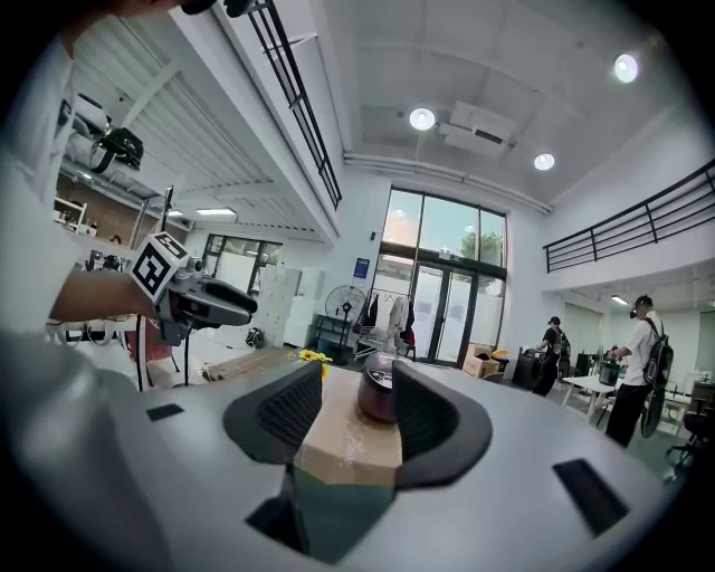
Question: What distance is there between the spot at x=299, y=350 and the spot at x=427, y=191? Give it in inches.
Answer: 202.1 in.

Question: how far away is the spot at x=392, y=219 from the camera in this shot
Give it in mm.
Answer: 4249 mm.

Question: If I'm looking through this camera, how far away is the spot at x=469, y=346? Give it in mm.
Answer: 3487 mm.

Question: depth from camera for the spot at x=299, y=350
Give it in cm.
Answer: 321.1 cm.

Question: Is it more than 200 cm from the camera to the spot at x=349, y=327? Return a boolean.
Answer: True

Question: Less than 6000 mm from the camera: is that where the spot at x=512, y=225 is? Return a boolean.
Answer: True

